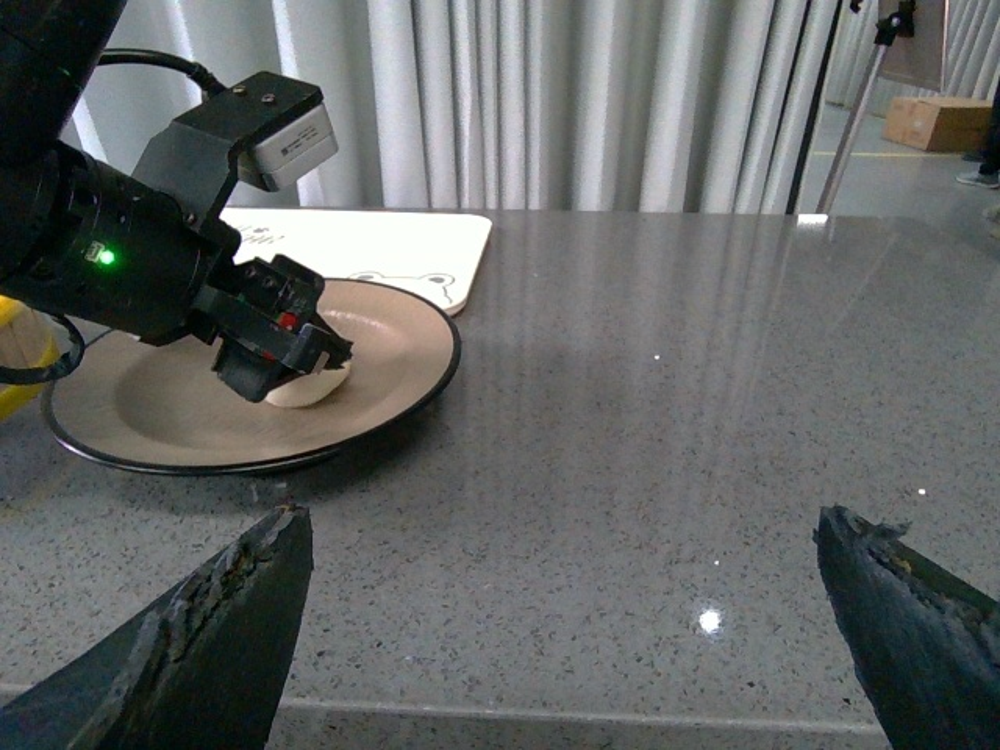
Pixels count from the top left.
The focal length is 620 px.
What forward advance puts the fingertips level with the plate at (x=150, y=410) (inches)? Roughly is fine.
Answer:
About 8 in.
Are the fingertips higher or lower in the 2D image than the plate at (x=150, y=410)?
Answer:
Lower.
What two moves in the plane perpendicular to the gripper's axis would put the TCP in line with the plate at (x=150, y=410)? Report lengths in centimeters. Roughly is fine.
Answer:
20 cm to the left / 11 cm down.
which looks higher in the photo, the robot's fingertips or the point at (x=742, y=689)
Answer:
The robot's fingertips.
